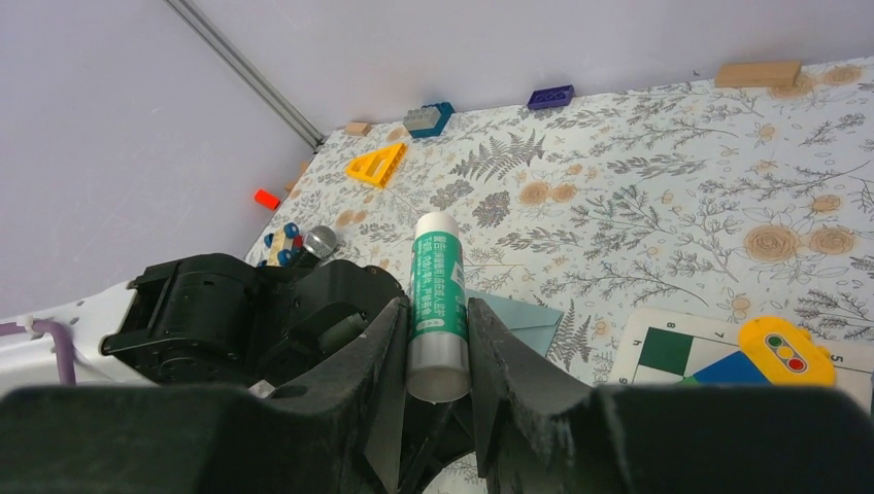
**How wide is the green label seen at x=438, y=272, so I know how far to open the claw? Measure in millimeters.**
~17 mm

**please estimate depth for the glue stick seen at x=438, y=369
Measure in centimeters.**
~12.3 cm

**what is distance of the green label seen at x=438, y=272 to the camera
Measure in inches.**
~5.9 in

